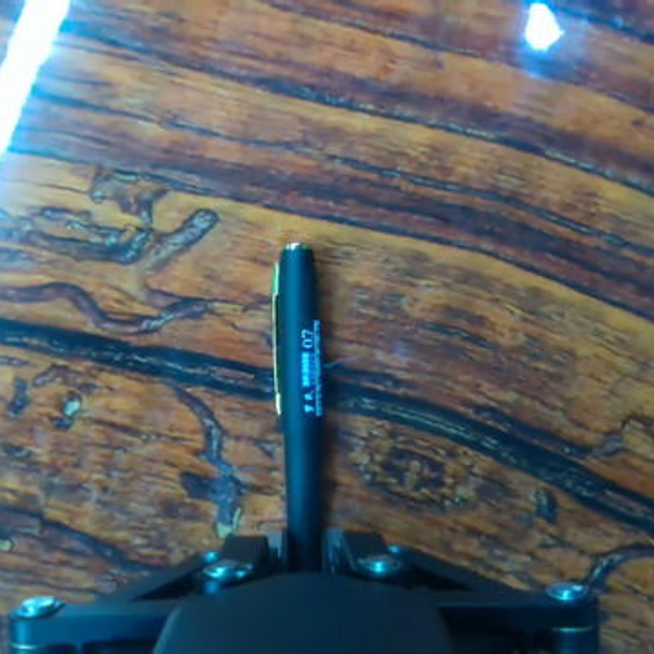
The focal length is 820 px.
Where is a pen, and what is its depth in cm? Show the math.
Location: (295, 278)
Edges: (276, 408), (322, 407)
Apparent size = sqrt((322 - 276)^2 + (408 - 407)^2) = 46 px
Actual size ≈ 1.4 cm
Depth = focal length * actual size / apparent size = 820 * 1.4 / 46 = 25.0 cm
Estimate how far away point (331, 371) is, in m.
0.27
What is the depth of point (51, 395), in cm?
27.1
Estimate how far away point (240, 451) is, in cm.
26.8
